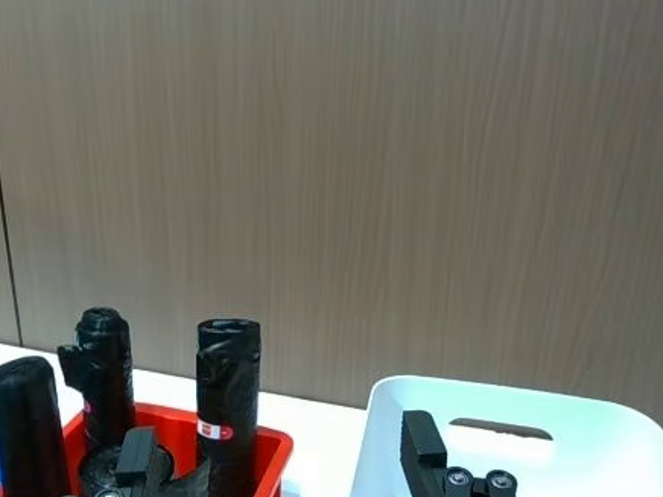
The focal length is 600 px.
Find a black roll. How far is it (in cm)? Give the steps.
Position in the image: (20, 389)
Edge pixels: (2, 483), (67, 476)
Apparent size = √((67 - 2)² + (483 - 476)²) = 65 px
Real size ≈ 3.9 cm
Distance from the camera = focal length × real size / apparent size = 600 × 3.9 / 65 = 36.0 cm
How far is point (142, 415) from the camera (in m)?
0.49
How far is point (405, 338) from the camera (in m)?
0.59
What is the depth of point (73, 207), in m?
0.67
